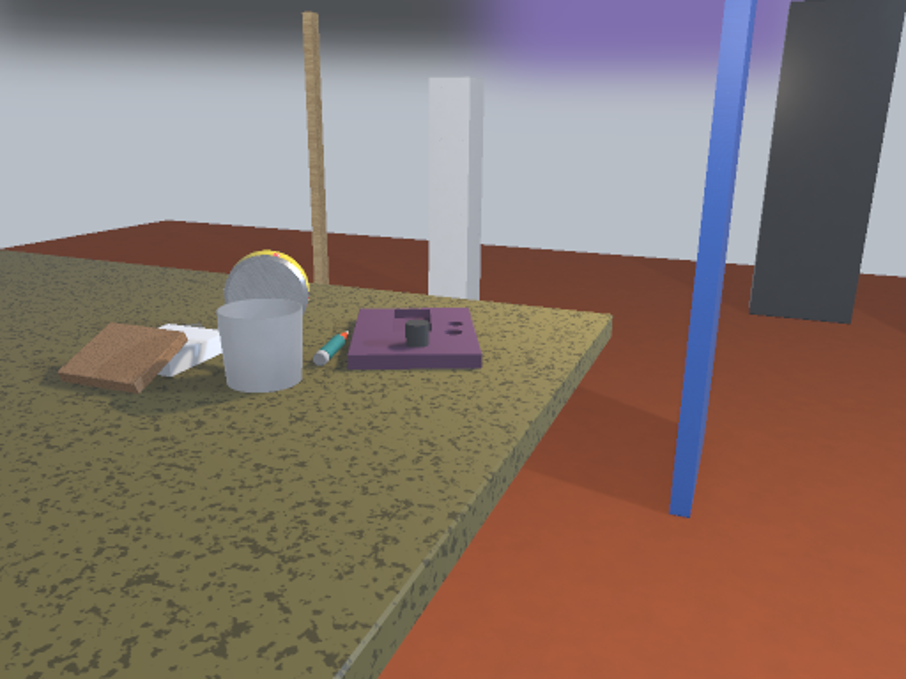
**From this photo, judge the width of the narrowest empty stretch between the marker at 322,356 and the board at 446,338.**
0.007 m

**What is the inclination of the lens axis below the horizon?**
17 deg

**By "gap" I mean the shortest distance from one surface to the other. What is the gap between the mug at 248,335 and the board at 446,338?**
0.041 m

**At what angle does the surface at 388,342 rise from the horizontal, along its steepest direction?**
0 deg

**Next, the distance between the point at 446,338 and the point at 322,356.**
0.122 m

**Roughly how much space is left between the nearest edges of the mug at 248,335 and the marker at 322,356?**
0.020 m

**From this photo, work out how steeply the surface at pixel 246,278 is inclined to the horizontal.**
89 deg

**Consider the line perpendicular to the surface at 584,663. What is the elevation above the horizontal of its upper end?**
90 deg

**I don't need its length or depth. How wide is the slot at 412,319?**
0.040 m

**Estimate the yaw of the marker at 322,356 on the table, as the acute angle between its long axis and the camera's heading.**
8 deg

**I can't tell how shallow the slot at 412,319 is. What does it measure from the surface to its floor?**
0.010 m

